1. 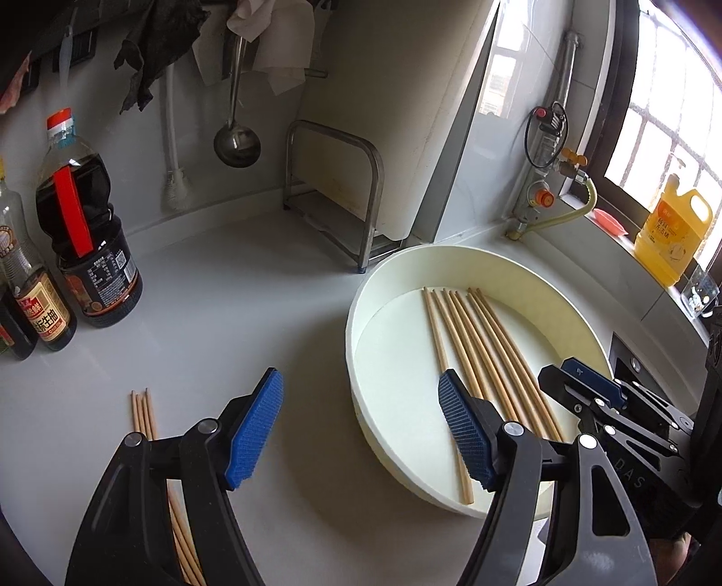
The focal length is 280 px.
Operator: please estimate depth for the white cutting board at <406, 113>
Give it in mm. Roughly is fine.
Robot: Approximately 240 mm.
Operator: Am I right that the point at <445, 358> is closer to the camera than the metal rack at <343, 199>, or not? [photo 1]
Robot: yep
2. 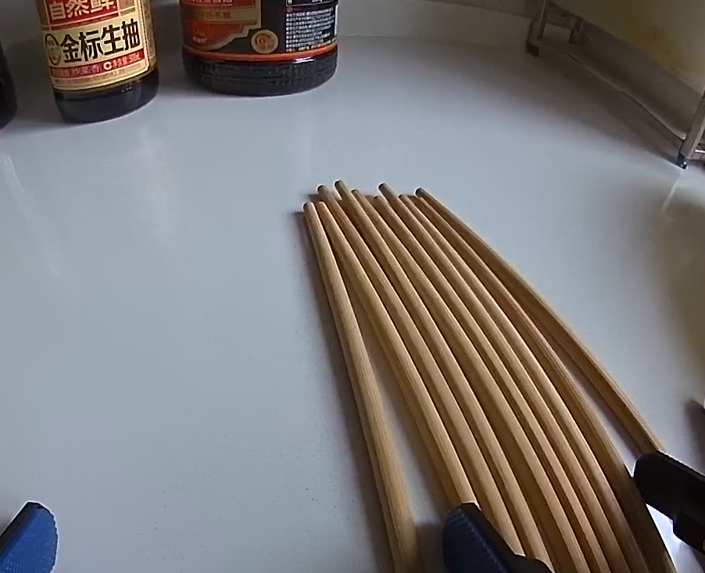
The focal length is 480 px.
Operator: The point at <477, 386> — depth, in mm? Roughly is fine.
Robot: It's 143 mm away.
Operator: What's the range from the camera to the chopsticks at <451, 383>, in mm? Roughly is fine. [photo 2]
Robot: I'd estimate 143 mm.
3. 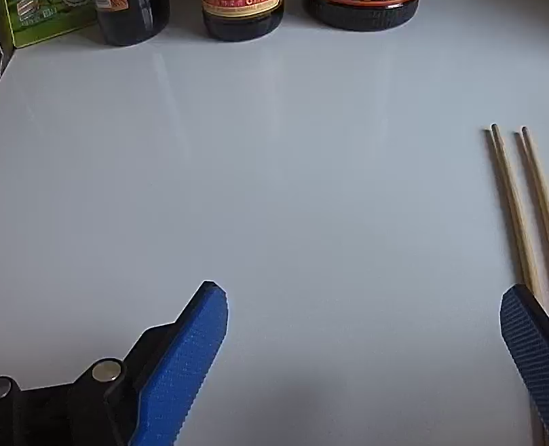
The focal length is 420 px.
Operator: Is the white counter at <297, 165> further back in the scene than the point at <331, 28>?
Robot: nope
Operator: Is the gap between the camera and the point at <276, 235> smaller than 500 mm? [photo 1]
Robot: yep
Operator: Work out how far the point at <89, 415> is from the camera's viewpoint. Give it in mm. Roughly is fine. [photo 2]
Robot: Close to 120 mm.
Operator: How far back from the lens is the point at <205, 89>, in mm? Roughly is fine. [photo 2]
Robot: Its depth is about 279 mm.
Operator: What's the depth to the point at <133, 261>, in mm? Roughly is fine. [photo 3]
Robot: The depth is 204 mm.
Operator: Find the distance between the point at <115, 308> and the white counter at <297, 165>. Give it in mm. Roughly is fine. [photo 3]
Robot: Roughly 123 mm in a straight line.
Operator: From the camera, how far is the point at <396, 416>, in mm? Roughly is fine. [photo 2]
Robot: 135 mm.
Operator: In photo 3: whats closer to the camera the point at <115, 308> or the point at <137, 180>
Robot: The point at <115, 308> is closest.
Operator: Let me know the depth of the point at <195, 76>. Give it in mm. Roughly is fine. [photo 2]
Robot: Looks like 273 mm.
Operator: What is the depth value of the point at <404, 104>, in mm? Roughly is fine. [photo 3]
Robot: Depth: 250 mm.
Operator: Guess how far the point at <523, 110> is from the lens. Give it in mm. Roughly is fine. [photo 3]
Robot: 241 mm or so.
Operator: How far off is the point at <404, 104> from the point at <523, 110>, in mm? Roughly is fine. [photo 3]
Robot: About 87 mm apart.
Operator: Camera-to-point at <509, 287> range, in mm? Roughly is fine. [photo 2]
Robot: Estimated at 181 mm.
